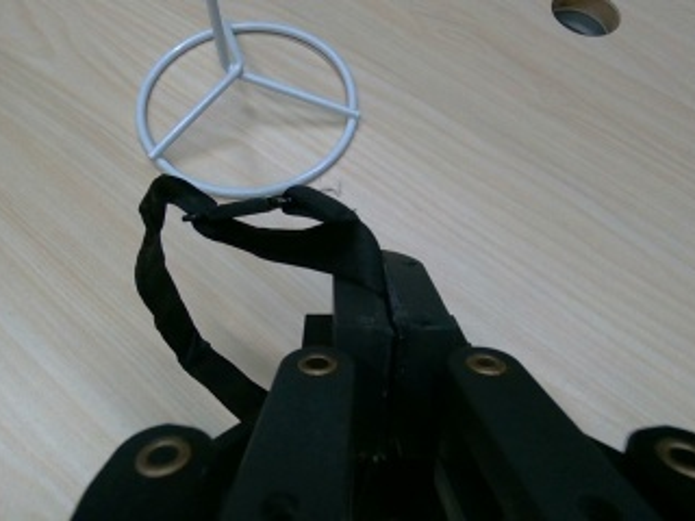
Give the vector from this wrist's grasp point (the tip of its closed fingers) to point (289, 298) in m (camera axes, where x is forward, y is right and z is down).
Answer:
(0.131, -0.035, 0.011)

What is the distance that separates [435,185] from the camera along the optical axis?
0.911 feet

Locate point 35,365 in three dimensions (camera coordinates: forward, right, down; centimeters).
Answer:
(22.2, -15.2, 5.1)

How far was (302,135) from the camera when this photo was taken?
0.288m

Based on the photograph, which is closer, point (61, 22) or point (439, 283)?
point (439, 283)

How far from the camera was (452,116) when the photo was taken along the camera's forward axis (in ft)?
0.987

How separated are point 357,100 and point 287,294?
137mm

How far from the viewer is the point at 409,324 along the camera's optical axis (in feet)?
0.265

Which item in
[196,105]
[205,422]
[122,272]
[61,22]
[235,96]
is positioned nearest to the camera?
[205,422]

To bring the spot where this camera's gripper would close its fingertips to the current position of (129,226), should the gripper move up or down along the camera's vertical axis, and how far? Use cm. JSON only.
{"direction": "up", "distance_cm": 2.7}

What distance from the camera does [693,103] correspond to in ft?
1.035

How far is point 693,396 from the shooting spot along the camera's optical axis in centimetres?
23.7

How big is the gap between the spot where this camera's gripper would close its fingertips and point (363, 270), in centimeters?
1.4

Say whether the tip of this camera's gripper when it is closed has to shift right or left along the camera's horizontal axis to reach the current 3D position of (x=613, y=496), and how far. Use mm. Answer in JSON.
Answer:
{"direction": "right", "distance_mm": 23}

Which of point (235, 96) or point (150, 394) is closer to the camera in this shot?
point (150, 394)

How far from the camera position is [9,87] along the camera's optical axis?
0.293 metres

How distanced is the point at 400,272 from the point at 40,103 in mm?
295

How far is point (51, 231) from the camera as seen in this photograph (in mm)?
252

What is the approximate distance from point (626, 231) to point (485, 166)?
0.285ft

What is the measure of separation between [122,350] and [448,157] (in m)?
0.211

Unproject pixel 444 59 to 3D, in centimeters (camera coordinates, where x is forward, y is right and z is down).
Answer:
(32.1, 6.5, -13.6)

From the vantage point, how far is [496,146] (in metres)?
0.292

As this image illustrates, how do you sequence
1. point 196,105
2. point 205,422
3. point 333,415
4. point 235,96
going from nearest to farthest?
point 333,415 → point 205,422 → point 196,105 → point 235,96

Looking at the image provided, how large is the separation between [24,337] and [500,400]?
244mm

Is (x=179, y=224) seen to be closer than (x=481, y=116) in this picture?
Yes

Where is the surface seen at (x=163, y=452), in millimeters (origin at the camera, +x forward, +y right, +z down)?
(60, -24, 25)

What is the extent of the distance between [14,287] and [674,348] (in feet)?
1.125
